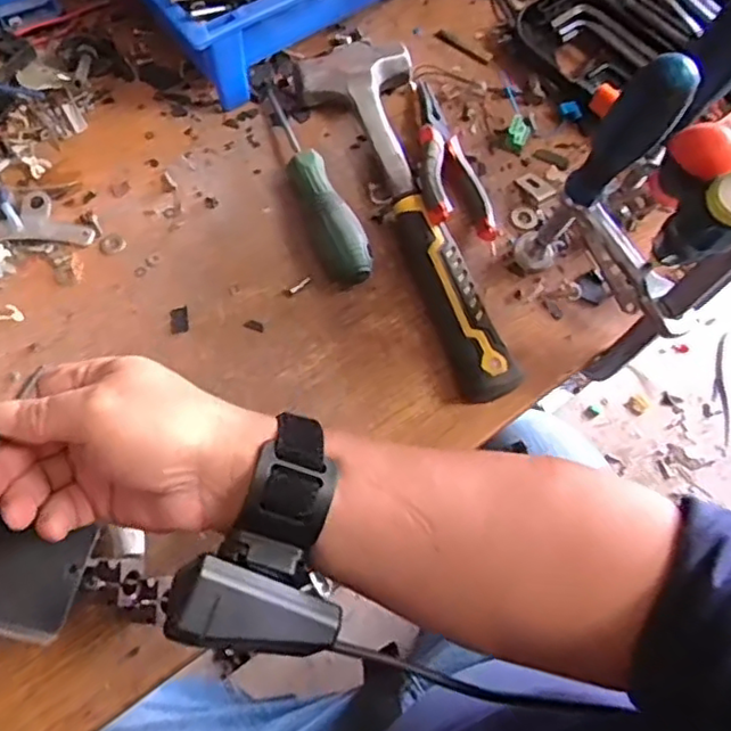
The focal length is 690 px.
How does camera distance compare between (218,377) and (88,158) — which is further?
(88,158)

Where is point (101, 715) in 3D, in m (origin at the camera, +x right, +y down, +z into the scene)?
(-0.138, 0.180, 0.379)

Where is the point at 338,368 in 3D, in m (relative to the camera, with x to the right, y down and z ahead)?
(-0.018, 0.000, 0.462)

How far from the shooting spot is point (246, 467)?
30.1 cm

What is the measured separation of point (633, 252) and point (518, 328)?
92 mm

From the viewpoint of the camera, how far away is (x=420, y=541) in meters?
0.309

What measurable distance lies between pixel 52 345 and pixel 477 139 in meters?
0.353

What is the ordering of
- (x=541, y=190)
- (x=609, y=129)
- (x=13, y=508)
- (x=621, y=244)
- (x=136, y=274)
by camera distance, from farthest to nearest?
(x=541, y=190) → (x=136, y=274) → (x=621, y=244) → (x=609, y=129) → (x=13, y=508)

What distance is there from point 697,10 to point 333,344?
424mm

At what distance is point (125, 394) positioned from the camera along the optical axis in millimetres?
296

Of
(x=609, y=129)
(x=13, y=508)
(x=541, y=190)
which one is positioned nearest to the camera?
(x=13, y=508)

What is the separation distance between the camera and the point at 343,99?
1.692ft

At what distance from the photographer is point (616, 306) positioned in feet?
1.554

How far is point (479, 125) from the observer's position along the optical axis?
543mm

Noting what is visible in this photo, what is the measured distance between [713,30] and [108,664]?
1.557ft

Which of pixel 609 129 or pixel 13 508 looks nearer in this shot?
pixel 13 508

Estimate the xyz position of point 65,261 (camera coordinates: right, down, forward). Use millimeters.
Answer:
(-212, -74, 471)

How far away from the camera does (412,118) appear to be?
543 millimetres

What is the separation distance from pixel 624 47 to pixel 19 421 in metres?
0.533

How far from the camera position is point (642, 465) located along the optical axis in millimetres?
1110

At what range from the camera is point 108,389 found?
297 mm

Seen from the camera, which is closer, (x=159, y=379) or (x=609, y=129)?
(x=159, y=379)

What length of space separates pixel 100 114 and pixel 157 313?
18.7cm
